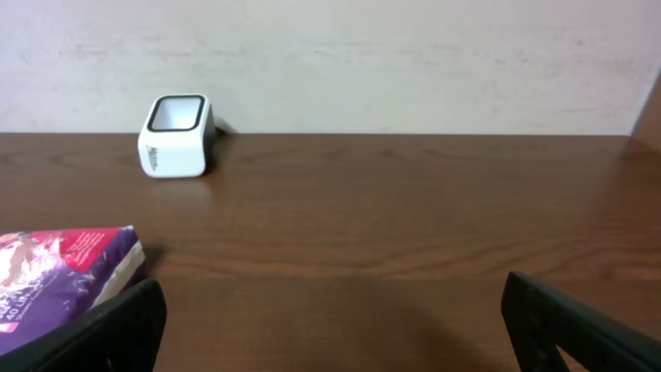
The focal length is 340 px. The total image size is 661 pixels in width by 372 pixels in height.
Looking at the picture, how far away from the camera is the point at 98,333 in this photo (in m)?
0.069

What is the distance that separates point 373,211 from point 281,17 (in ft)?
1.105

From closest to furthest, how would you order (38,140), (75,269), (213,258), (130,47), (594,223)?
(75,269), (213,258), (594,223), (130,47), (38,140)

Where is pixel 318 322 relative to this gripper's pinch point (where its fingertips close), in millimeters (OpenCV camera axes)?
(-7, 78, 177)

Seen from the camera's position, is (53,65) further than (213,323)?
Yes

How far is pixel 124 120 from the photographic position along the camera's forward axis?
60.3cm

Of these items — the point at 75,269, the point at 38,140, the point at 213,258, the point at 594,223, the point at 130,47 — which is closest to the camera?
the point at 75,269

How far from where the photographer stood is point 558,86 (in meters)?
0.567

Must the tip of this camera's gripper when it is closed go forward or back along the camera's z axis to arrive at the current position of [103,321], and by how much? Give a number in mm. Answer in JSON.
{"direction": "back", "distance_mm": 23}

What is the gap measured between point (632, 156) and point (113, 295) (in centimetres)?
72.3

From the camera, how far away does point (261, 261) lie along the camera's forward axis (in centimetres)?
33.2

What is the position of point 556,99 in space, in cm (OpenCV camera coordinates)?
(39.8, -14.8, 57.8)

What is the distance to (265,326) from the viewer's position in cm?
26.9

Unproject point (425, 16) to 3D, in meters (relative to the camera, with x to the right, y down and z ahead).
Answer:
(0.151, -0.260, 0.514)

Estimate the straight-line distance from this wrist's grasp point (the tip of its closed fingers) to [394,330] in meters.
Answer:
0.197

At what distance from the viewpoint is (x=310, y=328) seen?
0.268 m

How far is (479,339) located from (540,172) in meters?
0.331

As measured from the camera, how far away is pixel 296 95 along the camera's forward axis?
1.897 ft

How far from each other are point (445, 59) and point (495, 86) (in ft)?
0.334

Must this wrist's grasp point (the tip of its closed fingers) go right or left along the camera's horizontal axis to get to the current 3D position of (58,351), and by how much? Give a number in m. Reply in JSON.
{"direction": "left", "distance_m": 0.050}

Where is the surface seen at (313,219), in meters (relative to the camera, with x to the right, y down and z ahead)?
(-0.016, 0.041, 0.390)

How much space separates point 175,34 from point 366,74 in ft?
1.028

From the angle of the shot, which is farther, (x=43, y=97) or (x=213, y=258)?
(x=43, y=97)

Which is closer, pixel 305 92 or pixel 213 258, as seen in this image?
pixel 213 258

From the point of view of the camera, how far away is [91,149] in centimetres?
55.3

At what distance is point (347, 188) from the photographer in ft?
1.471

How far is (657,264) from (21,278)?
1.808 feet
